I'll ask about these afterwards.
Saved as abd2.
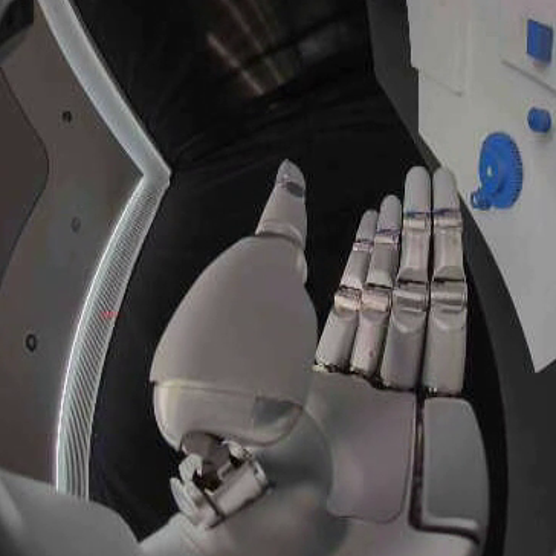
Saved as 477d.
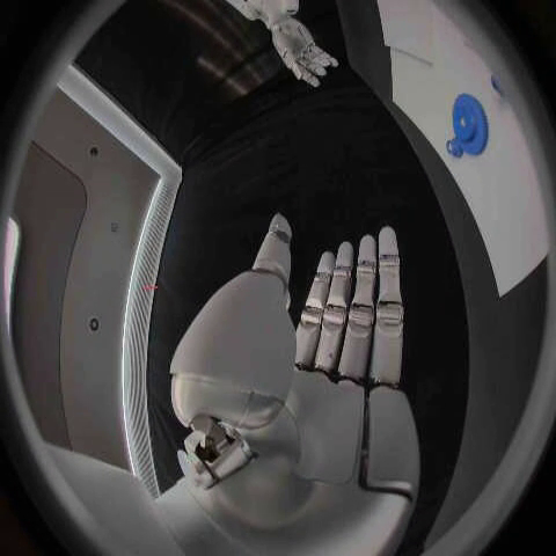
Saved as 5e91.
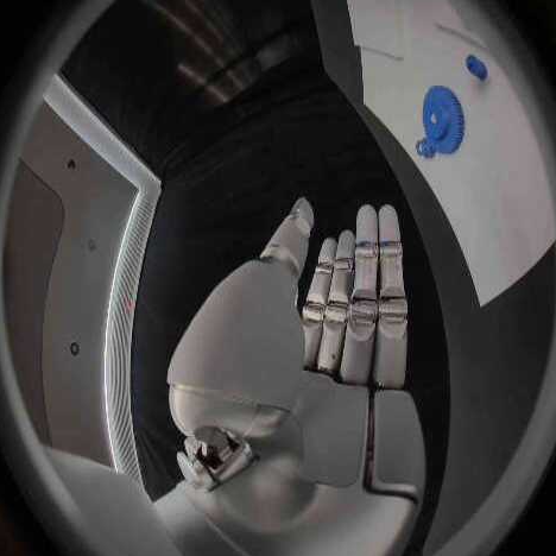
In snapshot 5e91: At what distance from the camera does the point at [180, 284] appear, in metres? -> The depth is 0.84m.
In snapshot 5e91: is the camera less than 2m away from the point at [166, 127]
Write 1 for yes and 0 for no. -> 1
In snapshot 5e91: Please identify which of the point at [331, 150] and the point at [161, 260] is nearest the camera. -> I'd say the point at [331, 150].
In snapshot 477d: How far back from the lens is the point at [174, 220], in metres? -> Around 1.21m.
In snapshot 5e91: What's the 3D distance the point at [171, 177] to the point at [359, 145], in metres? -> The distance is about 1.67m.
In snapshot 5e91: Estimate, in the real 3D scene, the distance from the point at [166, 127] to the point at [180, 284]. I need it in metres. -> They're about 1.13m apart.
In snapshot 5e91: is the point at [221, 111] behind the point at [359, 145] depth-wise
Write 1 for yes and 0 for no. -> 1
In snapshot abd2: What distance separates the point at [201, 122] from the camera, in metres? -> 1.29m, roughly.
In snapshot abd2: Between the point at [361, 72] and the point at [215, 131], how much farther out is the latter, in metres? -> I'd say 0.47m.
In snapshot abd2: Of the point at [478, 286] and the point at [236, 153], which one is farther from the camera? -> Probably the point at [236, 153].
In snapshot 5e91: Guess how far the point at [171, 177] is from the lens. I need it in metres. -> It's 1.31m away.
